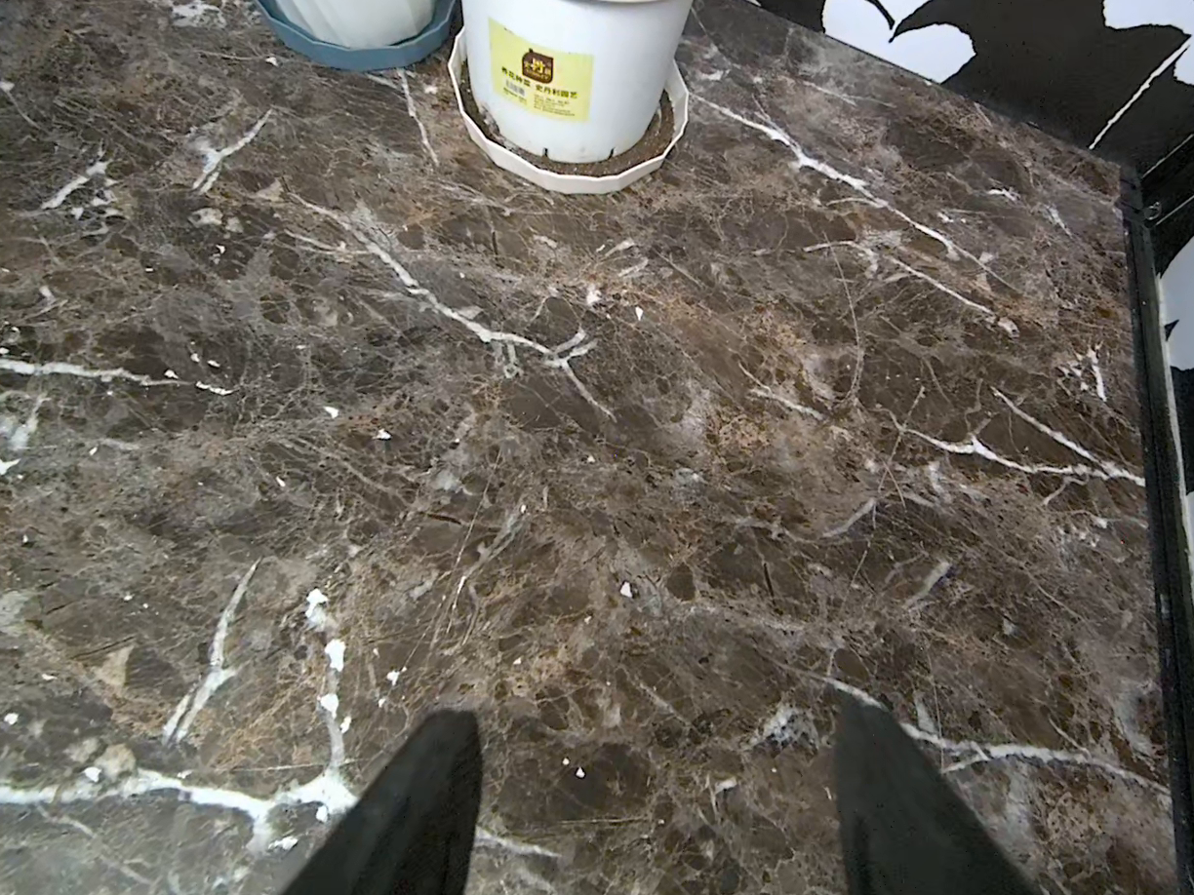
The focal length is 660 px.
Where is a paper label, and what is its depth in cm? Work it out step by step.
Position in the image: (544, 79)
Opposite edges: (491, 57), (590, 94)
Apparent size = √((590 - 491)² + (94 - 57)²) = 106 px
Real size ≈ 6.2 cm
Distance from the camera = focal length · real size / apparent size = 660 · 6.2 / 106 = 38.6 cm
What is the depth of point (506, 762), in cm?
29.7
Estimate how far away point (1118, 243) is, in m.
0.549
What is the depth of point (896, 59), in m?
0.613
